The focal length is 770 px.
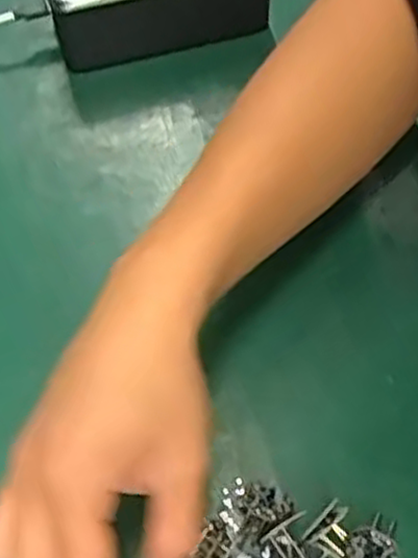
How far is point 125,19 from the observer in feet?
1.553

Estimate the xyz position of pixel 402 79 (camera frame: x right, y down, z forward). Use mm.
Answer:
(96, -96, 393)

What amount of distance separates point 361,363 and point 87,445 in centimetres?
17.6

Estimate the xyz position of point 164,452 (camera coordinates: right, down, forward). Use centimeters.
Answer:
(-1.7, 6.7, 29.1)

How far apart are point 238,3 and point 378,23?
0.425ft

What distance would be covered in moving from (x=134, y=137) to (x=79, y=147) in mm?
33

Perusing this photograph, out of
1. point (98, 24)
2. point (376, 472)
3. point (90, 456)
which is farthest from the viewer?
point (98, 24)

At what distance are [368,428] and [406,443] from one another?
0.067 ft

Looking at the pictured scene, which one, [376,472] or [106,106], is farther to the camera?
[106,106]

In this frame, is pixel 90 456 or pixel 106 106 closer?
pixel 90 456

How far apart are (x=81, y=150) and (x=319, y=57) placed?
161 millimetres

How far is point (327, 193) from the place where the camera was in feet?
1.282

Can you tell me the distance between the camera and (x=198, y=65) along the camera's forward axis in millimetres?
500

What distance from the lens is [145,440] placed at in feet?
0.946

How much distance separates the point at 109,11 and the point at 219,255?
0.673ft

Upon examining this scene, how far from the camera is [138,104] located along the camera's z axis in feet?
1.626

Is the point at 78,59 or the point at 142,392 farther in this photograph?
the point at 78,59

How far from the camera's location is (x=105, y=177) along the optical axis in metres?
0.463

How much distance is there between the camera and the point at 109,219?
0.452m

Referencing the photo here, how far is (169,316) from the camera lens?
0.309 meters

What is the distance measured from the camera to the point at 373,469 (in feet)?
1.224

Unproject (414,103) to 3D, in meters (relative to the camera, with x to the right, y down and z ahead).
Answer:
(0.105, -0.088, 0.407)

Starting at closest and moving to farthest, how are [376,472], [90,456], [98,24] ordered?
[90,456] → [376,472] → [98,24]
